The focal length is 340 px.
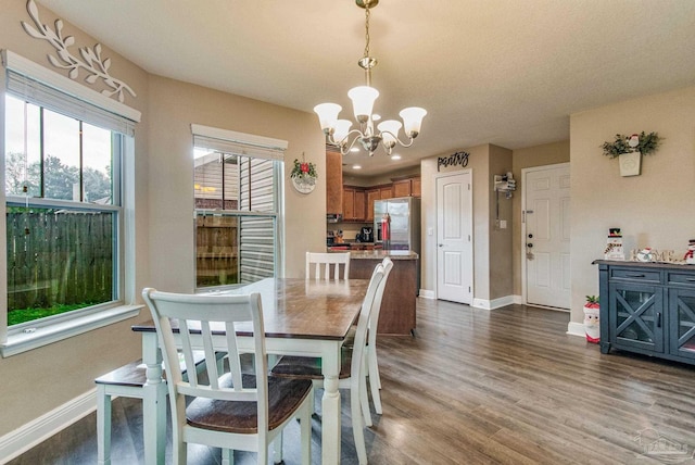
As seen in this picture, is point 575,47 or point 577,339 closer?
point 575,47

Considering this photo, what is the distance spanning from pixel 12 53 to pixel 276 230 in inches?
87.9

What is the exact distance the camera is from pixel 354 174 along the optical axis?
23.8ft

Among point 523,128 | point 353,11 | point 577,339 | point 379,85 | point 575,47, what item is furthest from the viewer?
point 523,128

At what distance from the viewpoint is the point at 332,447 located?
4.46 ft

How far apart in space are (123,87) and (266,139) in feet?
4.06

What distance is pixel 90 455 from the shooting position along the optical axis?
176 cm

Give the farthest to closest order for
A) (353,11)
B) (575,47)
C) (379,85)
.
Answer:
(379,85) → (575,47) → (353,11)

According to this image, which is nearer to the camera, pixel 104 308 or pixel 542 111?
pixel 104 308

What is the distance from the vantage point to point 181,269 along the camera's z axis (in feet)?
9.71

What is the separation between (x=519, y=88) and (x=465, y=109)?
0.60 metres

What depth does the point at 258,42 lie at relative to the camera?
2.32 meters

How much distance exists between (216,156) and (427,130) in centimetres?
256

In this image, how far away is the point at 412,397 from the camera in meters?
2.36

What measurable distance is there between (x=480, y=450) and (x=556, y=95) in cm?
308

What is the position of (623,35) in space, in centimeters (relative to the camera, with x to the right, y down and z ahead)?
(180, -129, 222)

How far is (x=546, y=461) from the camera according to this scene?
1699mm

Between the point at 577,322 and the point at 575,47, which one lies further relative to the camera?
the point at 577,322

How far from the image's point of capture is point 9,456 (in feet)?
5.74

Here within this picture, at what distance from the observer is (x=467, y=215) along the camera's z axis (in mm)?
5207

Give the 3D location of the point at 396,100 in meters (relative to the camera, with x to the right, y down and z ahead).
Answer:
(0.48, -1.29, 3.33)

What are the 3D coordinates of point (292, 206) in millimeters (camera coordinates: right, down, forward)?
(-580, -270, 3604)

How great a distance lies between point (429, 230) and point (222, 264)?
3.58 m
